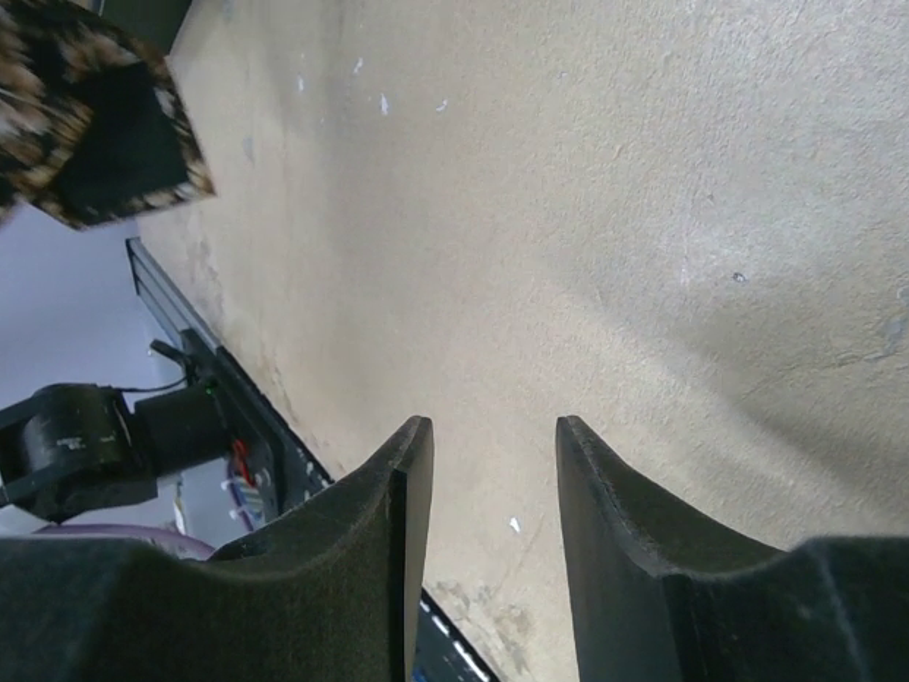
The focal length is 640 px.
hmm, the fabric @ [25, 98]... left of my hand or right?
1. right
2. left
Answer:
2
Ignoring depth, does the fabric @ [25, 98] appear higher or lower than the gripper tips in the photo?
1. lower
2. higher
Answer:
2
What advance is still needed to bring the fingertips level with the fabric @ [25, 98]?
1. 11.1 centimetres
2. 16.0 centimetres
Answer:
1
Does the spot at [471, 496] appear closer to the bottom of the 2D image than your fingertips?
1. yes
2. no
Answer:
1
